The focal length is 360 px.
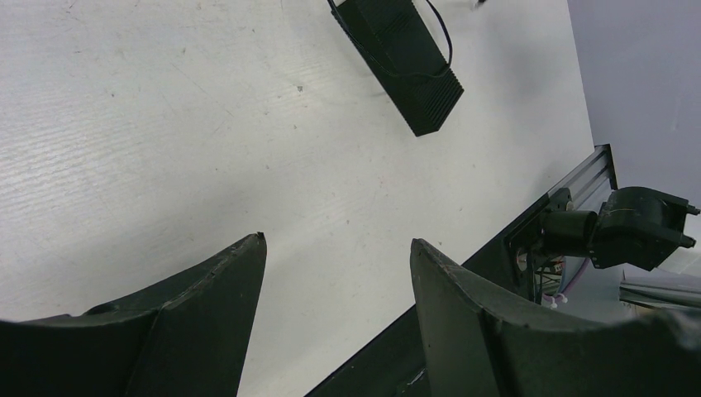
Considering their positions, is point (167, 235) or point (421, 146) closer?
point (167, 235)

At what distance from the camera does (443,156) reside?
0.382m

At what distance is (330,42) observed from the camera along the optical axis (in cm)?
29.7

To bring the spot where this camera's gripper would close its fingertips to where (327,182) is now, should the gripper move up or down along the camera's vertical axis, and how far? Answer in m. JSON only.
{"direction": "up", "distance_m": 0.034}

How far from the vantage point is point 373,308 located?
0.319 metres

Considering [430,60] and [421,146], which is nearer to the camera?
[430,60]

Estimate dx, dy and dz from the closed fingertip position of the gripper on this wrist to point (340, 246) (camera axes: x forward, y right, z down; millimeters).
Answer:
(149, -2, 19)

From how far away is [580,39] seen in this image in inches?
24.92

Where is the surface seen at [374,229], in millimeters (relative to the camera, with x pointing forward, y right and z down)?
(322, 24, 24)

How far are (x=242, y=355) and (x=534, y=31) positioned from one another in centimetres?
58.4

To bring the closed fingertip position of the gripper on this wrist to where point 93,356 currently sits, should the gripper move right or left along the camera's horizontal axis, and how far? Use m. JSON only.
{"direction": "left", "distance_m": 0.033}

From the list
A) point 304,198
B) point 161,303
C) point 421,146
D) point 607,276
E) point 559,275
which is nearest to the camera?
point 161,303

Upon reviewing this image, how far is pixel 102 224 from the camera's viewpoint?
7.86 inches

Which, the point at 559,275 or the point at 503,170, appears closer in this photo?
the point at 503,170

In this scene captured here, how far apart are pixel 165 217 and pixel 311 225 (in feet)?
0.343

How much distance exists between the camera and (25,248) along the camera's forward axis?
0.180 metres

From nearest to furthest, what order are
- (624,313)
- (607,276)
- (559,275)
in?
(559,275) < (607,276) < (624,313)

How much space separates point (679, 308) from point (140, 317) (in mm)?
874

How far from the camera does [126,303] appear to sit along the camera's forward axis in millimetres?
79

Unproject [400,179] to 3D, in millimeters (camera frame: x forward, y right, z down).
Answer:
(342, 50, -23)

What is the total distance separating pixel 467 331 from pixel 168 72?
0.752ft

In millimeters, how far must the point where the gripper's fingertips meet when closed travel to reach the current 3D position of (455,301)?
72

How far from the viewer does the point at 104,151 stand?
0.201 m

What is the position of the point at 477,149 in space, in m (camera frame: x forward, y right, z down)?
(0.421, 0.152, -0.063)

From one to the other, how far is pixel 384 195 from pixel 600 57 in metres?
0.564

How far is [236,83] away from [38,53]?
10.5 centimetres

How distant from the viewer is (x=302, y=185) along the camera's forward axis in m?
0.278
